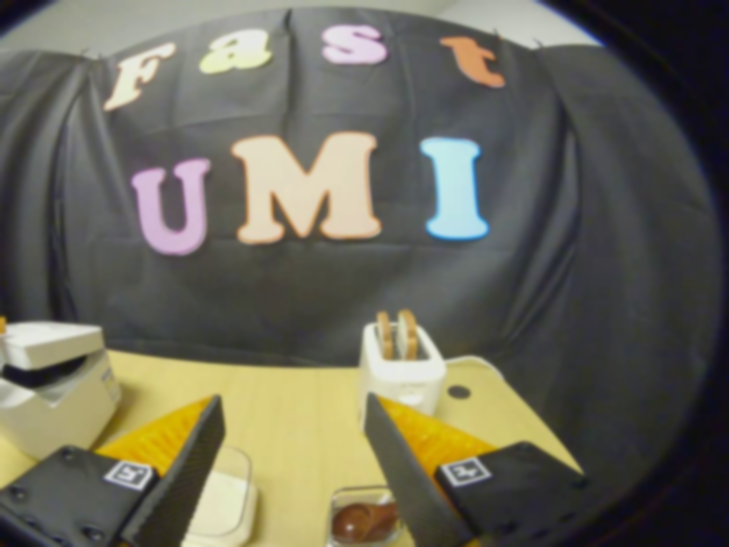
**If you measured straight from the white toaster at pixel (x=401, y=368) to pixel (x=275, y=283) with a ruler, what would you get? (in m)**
0.463 metres

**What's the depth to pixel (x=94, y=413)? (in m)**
Roughly 0.253 metres from the viewpoint.

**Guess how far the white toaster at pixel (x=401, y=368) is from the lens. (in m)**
Around 0.410 metres.

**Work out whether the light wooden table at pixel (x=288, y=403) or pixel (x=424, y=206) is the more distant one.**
Pixel (x=424, y=206) is the more distant one.

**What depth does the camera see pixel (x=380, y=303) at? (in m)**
Its depth is about 0.768 metres.

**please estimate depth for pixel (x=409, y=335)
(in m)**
Looks like 0.484 metres.

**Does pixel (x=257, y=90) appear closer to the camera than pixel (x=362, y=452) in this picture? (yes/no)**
no

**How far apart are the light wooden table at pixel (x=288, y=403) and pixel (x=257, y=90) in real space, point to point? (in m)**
Straight line: 0.906 metres.

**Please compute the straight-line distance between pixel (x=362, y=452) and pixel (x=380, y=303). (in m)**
Close to 0.445 metres.

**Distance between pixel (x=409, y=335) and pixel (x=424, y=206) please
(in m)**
0.413 metres

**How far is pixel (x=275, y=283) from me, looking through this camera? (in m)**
I'd estimate 0.741 metres.

